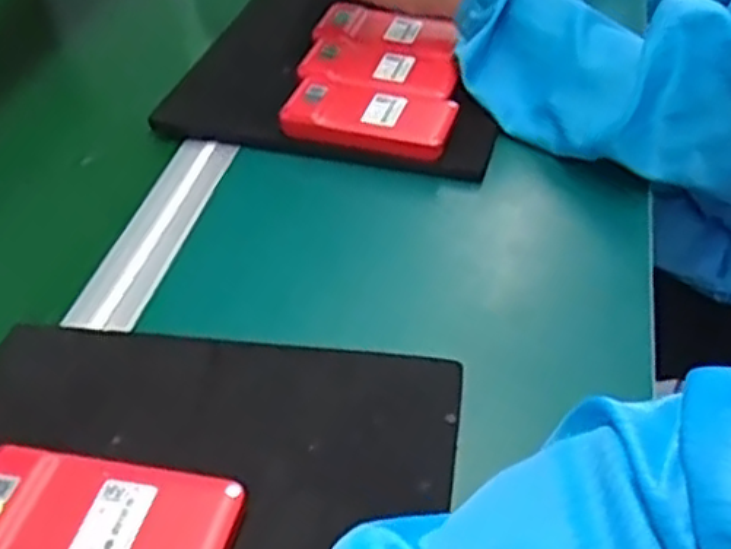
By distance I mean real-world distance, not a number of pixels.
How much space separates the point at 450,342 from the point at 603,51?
0.764 feet

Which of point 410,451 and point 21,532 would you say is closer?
point 21,532

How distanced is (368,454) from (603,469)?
6.00 inches

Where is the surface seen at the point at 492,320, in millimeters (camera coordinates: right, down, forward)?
(88, 32, 607)

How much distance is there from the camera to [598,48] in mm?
629

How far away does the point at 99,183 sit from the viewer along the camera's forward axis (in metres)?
1.74

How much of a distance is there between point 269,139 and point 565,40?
0.753 ft

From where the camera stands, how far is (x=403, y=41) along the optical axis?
728 mm

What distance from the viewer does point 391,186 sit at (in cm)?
64.1

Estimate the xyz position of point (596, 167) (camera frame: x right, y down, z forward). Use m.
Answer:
(0.165, -0.077, 0.628)

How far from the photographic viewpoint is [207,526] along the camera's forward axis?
0.40 metres

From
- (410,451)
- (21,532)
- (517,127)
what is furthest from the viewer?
(517,127)

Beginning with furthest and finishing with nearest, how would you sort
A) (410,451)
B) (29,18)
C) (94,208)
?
(94,208) > (29,18) > (410,451)

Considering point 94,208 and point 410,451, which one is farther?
point 94,208

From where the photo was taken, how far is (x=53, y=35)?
154.7 centimetres

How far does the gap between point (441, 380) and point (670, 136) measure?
0.828 feet

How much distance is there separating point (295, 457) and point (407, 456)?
55mm

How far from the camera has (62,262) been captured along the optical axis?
1.76m

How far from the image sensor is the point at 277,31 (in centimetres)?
73.8

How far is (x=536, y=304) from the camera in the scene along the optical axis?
0.60 m

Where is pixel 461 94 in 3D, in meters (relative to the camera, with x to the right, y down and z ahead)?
(0.074, -0.137, 0.680)

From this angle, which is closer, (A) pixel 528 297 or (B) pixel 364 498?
(B) pixel 364 498

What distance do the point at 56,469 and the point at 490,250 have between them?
0.32 meters
